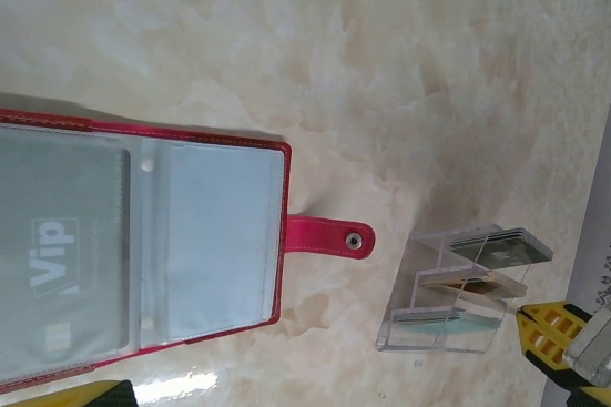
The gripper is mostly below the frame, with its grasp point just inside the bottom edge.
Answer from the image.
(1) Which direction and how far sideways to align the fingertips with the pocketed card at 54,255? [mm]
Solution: 111 mm to the left
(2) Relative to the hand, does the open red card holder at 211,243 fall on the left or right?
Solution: left
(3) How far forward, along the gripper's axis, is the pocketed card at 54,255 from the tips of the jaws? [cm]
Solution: 7.4 cm
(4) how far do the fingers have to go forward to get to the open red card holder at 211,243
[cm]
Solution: 11.9 cm
